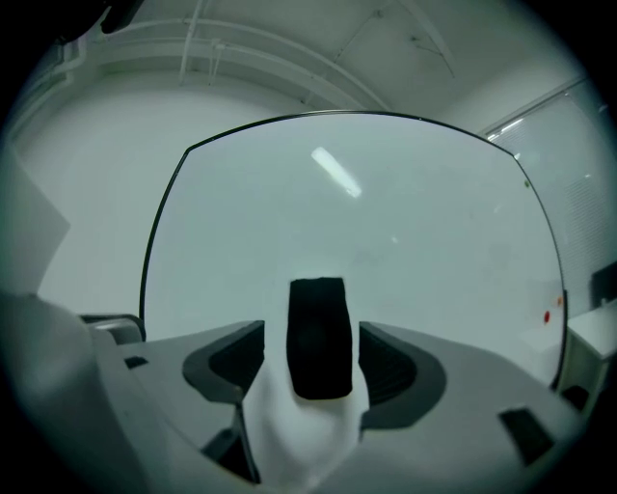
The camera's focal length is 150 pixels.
Question: The spot at <389, 144>: more than 50 cm from the lens or not?
1) No
2) Yes
Answer: 1)

Question: Would you say the spot at <265, 261> sits under 9.8 cm away from the camera?
1) Yes
2) No
Answer: 2)

Question: Quick one: depth of the spot at <401, 240>?
1) 9 cm
2) 16 cm
Answer: 2)

Question: Say whether the spot at <263, 141> sits closer to the lens than the spot at <387, 177> does.
1) Yes
2) No
Answer: 2)

Question: What is the depth value of the spot at <215, 236>?
1) 19 cm
2) 10 cm
Answer: 1)

Question: distance from the spot at <215, 236> to the spot at <387, 177>?
1) 13 cm
2) 27 cm
3) 6 cm
4) 3 cm
Answer: 2)

